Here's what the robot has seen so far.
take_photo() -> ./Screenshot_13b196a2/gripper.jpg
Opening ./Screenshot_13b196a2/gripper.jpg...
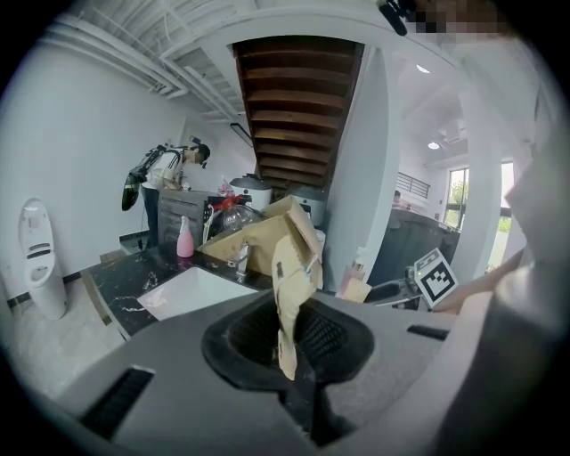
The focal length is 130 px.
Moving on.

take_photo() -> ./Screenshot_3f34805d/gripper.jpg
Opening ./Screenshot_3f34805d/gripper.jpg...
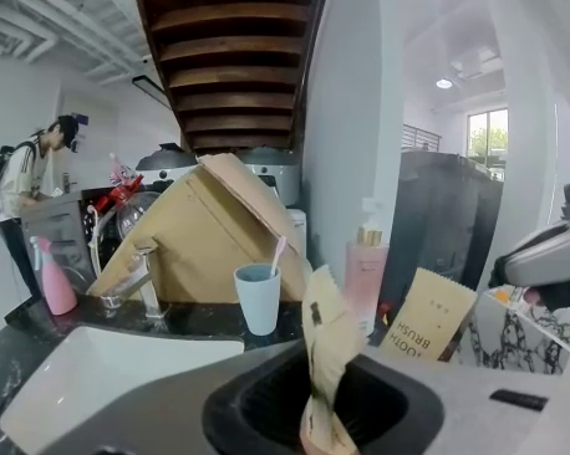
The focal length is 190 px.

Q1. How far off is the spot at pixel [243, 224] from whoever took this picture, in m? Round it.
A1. 0.4 metres

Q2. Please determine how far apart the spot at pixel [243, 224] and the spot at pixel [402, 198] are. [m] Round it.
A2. 0.7 metres

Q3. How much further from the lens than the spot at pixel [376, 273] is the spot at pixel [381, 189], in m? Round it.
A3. 0.3 metres

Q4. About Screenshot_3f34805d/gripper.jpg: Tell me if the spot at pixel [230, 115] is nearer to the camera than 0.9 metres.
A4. no

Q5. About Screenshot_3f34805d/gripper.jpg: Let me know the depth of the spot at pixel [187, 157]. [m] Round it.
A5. 1.3 metres

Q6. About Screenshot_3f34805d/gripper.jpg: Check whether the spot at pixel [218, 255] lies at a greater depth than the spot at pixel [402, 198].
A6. no

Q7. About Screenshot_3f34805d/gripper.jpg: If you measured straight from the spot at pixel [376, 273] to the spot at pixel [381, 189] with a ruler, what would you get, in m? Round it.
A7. 0.4 metres

